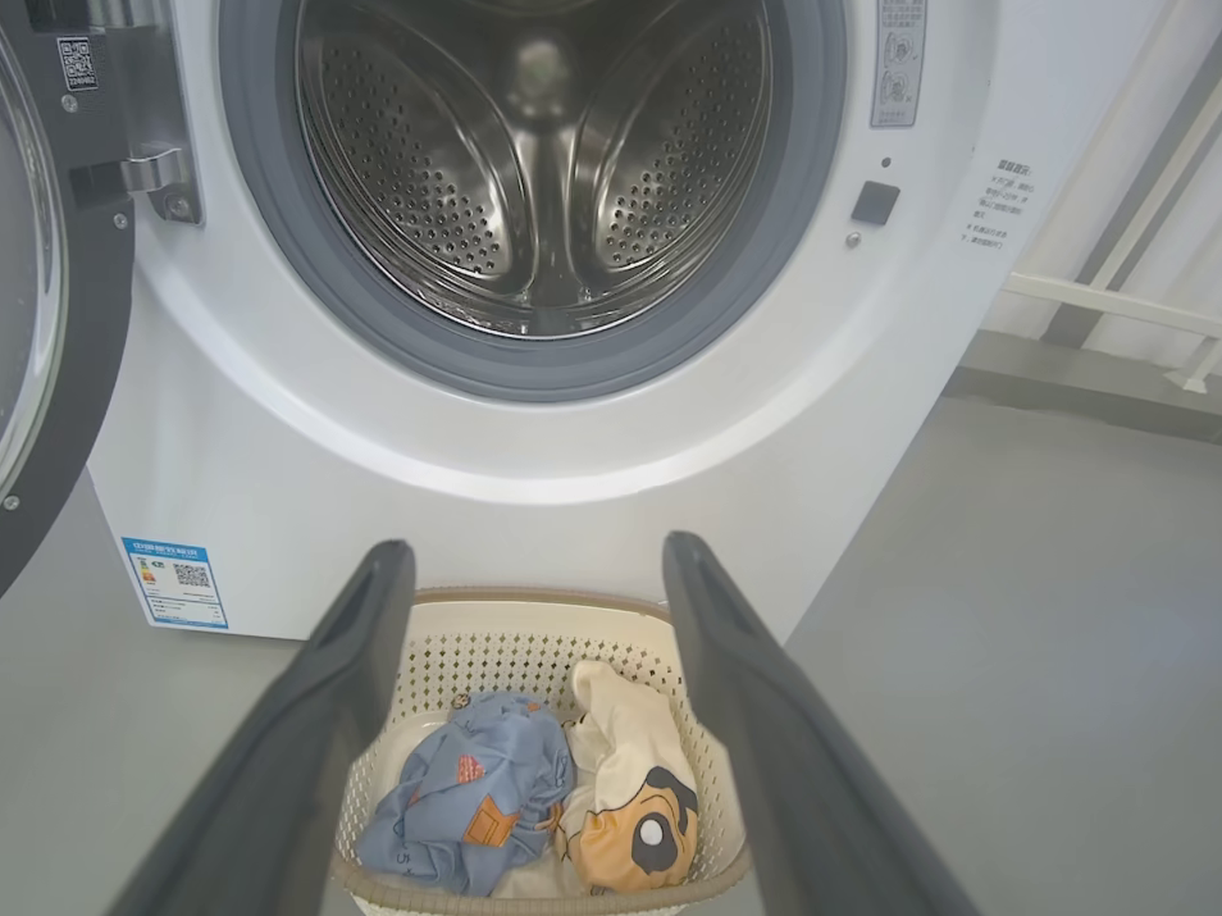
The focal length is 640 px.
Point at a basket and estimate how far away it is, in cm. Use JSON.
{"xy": [496, 642], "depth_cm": 53.5}
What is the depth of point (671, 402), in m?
0.444
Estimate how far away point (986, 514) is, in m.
0.940
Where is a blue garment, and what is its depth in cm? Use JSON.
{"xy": [456, 830], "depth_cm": 41.2}
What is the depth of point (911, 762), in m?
0.585
